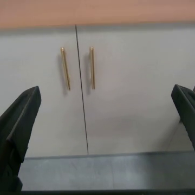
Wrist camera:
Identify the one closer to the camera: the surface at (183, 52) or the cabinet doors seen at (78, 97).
I'd say the surface at (183, 52).
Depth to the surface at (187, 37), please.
The depth is 494mm.
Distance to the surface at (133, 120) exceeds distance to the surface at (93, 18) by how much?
The gap is 292mm.
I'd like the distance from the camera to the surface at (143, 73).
The depth is 566mm.
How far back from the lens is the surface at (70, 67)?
The camera is 528mm from the surface at (70, 67).
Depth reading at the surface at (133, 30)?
About 465mm.
